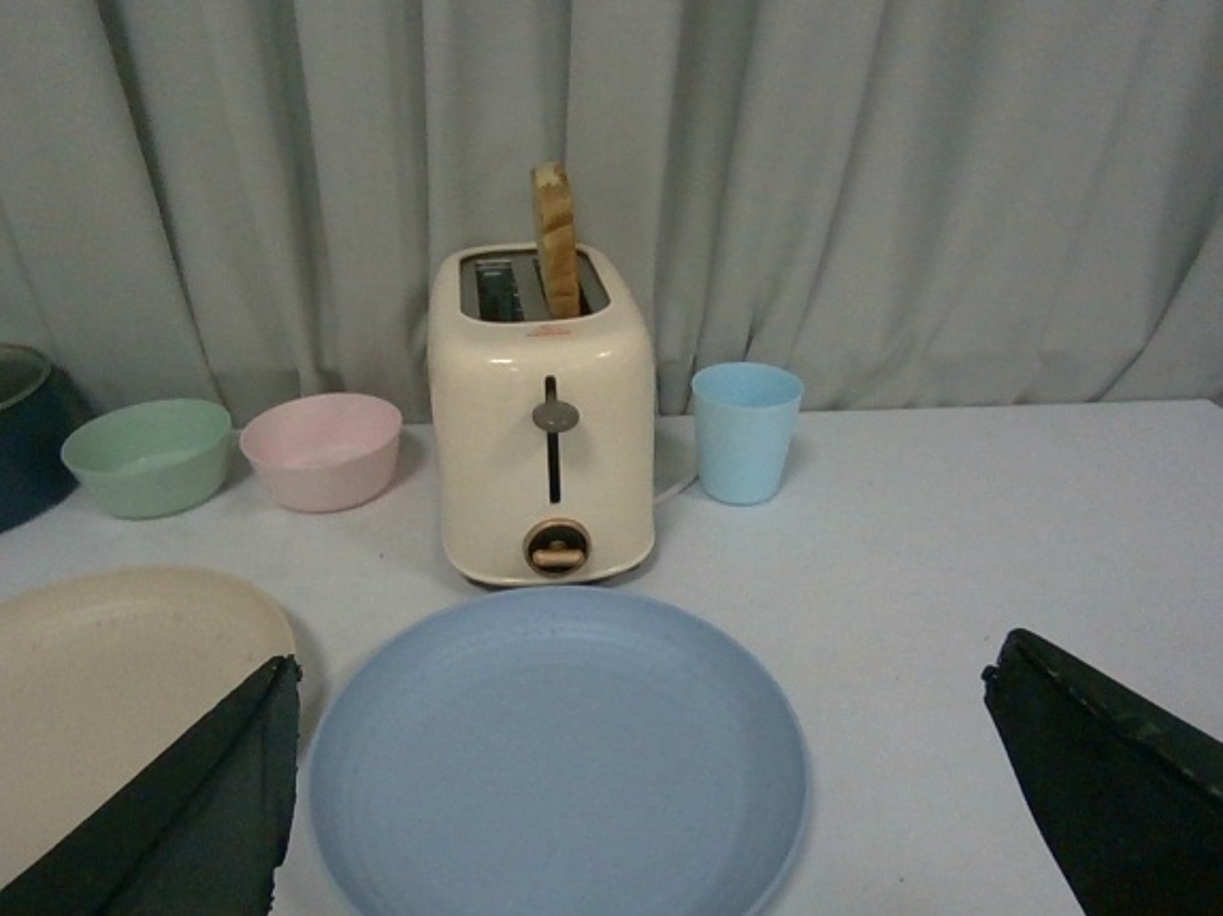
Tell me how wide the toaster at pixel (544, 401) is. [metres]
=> That'd be about 0.125 metres.
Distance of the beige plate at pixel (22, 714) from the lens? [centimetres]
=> Roughly 44.0 centimetres.
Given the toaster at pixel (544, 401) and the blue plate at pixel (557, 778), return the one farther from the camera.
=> It's the toaster.
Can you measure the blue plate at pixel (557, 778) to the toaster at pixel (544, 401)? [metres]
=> Straight line: 0.191 metres.
